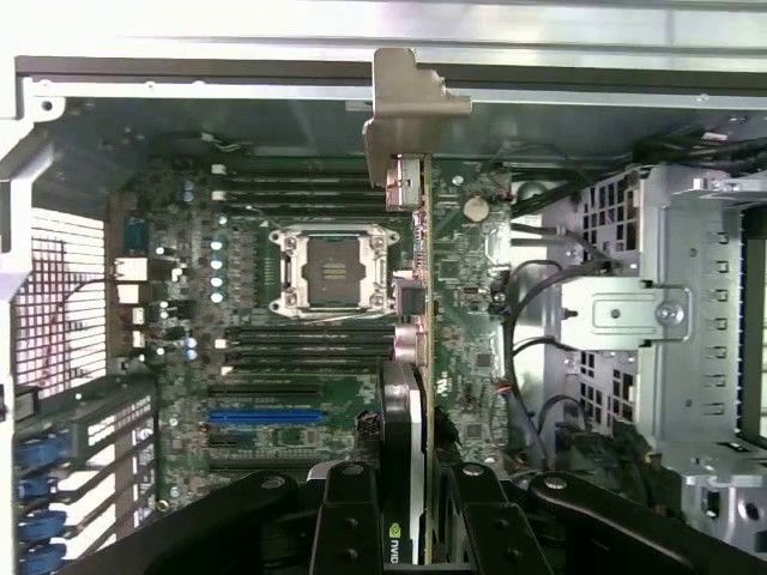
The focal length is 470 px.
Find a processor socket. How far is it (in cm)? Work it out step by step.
Pixel: (333, 264)
Edge pixels: (281, 271), (386, 271)
Size in pixels = 386 − 281 = 105 px
Real size ≈ 8.4 cm
Distance = focal length × real size / size in pixels = 470 × 8.4 / 105 = 37.6 cm
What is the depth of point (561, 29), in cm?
40.1
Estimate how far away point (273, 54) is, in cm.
39.1
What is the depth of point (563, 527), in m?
0.094
